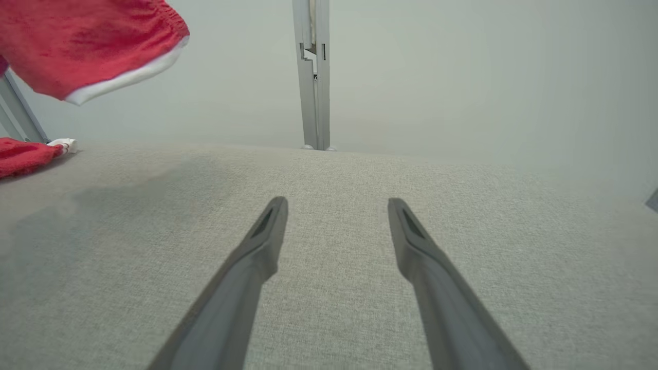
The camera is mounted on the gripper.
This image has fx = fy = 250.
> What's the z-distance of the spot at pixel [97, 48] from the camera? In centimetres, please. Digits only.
19.1
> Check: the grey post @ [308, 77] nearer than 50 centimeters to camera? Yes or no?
no
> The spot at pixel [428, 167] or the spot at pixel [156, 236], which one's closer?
spot at pixel [156, 236]
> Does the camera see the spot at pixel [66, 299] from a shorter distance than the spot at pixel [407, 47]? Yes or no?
yes
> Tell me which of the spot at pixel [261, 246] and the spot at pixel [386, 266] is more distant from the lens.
spot at pixel [386, 266]
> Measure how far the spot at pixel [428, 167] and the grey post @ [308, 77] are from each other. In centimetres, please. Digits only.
41.5
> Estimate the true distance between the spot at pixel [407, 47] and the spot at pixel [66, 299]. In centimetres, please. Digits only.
67.1
